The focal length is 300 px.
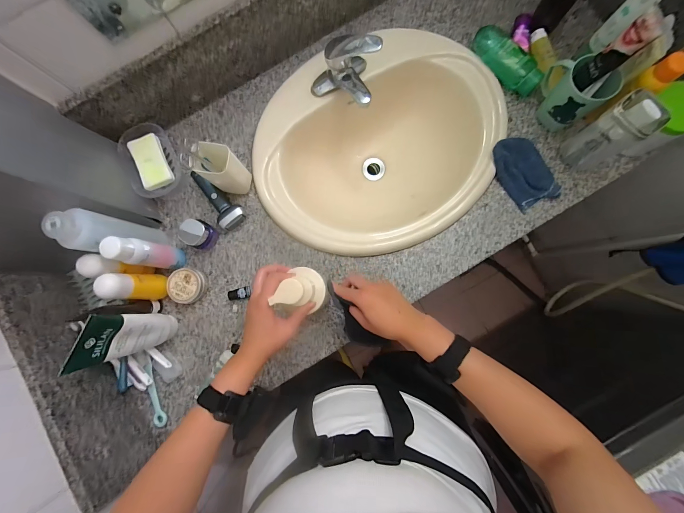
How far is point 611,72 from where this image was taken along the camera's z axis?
0.499m

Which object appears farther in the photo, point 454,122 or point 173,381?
point 454,122

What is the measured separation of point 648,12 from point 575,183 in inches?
10.28

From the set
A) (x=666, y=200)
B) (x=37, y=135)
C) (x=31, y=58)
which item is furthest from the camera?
(x=666, y=200)

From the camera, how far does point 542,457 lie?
1.042ft

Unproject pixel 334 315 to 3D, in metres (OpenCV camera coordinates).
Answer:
(-0.015, 0.117, 0.588)

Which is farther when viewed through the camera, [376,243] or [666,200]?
[666,200]

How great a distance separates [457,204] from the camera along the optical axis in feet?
1.939

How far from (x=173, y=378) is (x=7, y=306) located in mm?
281

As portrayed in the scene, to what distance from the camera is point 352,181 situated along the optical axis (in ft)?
2.539

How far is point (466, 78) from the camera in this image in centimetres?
61.4

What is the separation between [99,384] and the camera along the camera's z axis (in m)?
0.536

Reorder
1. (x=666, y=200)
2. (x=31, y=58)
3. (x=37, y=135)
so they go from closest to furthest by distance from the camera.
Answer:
(x=31, y=58) < (x=37, y=135) < (x=666, y=200)

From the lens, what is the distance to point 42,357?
481 millimetres

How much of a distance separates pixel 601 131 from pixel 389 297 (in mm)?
450

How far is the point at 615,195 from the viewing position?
0.886 m

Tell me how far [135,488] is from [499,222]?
680mm

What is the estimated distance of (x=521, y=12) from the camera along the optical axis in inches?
24.46

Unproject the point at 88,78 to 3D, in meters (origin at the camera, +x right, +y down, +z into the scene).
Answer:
(-0.415, -0.292, 0.486)

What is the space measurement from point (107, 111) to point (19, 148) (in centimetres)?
17.0

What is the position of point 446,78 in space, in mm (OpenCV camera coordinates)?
(224, -380, 635)

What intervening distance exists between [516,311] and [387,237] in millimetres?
993
